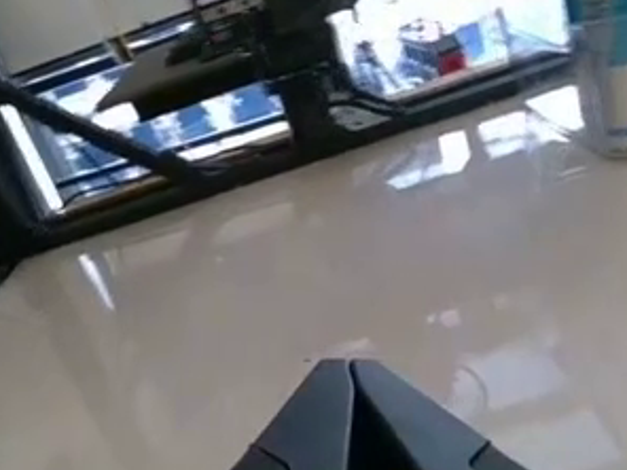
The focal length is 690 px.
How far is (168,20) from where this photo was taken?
3016 mm

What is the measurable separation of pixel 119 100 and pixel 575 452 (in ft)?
3.777

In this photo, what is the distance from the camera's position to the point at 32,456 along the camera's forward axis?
40.3 centimetres

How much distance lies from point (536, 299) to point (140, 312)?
0.999ft

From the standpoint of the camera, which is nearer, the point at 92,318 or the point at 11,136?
the point at 92,318

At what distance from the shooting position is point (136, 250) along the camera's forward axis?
0.673 meters

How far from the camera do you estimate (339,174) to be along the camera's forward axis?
2.244 ft

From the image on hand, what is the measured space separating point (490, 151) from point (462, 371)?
11.95 inches

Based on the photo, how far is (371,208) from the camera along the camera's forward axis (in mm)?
583

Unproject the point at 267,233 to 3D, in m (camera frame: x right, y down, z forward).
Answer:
(-0.040, 0.000, 0.606)

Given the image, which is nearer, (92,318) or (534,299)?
(534,299)

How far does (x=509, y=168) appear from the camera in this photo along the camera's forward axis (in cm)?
57.0

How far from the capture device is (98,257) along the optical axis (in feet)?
2.268

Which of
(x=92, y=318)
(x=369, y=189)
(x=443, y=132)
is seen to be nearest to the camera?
(x=92, y=318)

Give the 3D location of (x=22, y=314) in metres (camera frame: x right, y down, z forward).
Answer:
(-0.268, 0.073, 0.618)

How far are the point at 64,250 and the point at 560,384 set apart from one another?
0.580 m

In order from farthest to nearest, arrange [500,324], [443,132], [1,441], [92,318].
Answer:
[443,132]
[92,318]
[1,441]
[500,324]

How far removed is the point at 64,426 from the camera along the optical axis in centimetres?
42.4

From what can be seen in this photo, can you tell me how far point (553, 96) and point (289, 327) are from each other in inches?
15.52

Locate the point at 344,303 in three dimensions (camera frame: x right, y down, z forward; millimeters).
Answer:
(20, 46, 454)

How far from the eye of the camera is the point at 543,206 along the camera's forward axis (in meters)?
0.492

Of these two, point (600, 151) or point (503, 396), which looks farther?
point (600, 151)

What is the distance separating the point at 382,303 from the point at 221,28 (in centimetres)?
26.8
